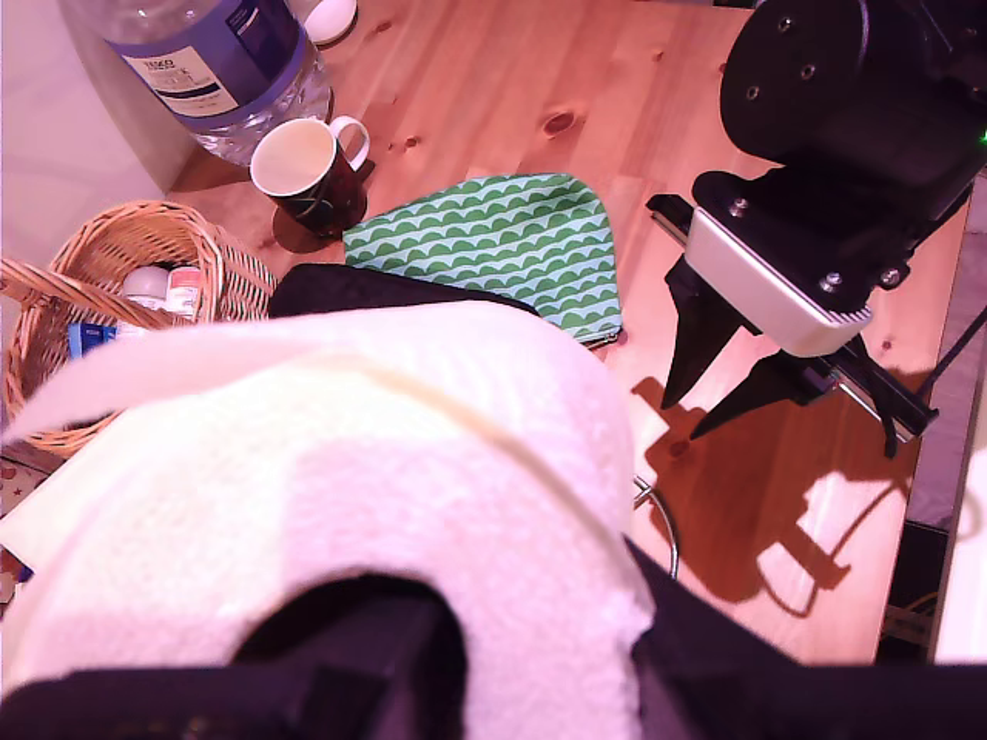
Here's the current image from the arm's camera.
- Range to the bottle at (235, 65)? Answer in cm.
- 60.6 cm
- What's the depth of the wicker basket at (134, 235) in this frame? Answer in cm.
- 61.2 cm
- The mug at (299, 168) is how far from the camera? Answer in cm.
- 63.4 cm
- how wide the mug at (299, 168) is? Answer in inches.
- 3.5 in
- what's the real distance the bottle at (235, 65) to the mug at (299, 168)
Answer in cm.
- 9.7 cm
